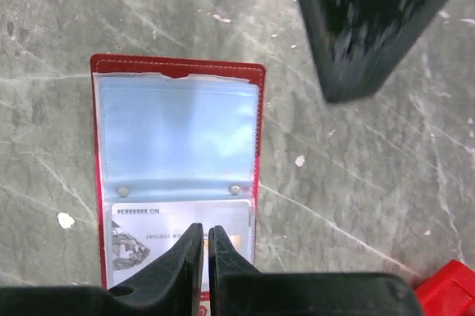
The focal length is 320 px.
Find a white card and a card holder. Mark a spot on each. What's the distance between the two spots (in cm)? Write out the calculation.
White card: at (148, 228), depth ≈ 19.7 cm
Card holder: at (178, 120), depth ≈ 19.4 cm
Difference across the image ≈ 6.8 cm
Depth difference = 19.7 − 19.4 = 0.3 cm
Total distance = √(difference across the image² + depth difference²) = √(6.8² + 0.3²) = 6.8 cm
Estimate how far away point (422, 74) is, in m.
0.233
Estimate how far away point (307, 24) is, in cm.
7.2
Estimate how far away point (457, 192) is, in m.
0.259
